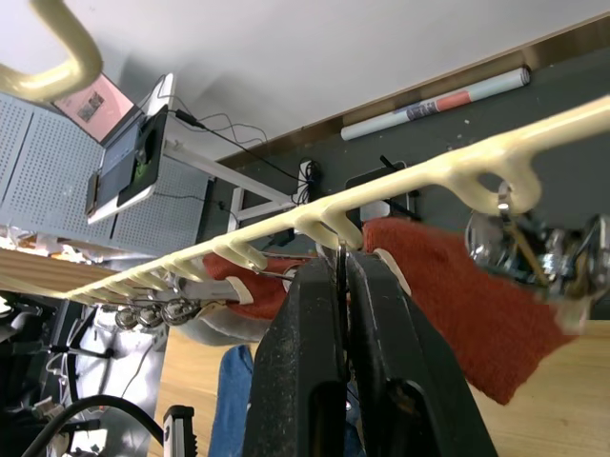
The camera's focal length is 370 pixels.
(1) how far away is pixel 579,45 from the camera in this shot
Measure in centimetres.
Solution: It's roughly 90.3 cm from the lens.
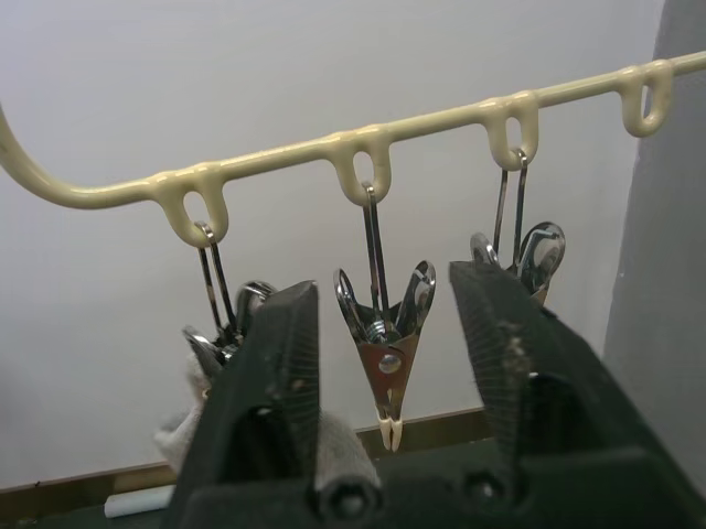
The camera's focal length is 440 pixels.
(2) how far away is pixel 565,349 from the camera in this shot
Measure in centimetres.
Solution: It's roughly 7.2 cm from the lens.
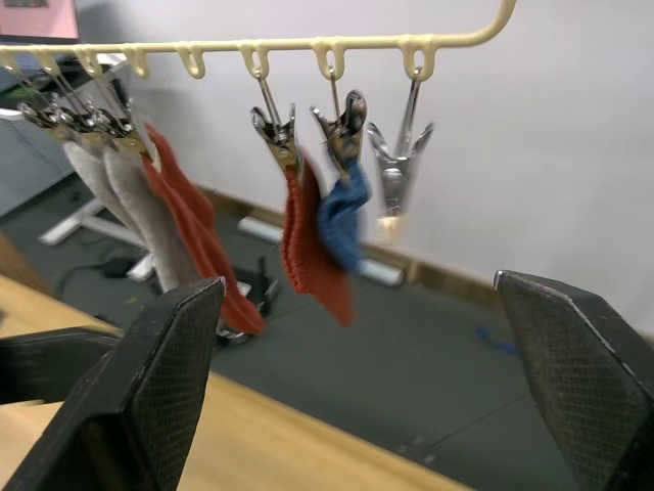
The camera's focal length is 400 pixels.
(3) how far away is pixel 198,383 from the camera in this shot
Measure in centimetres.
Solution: It's roughly 8.3 cm from the lens.
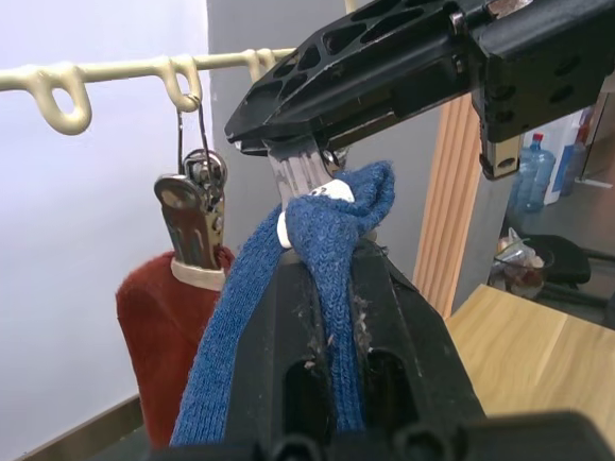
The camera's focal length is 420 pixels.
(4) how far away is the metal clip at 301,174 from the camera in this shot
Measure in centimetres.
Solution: It's roughly 11.7 cm from the lens.
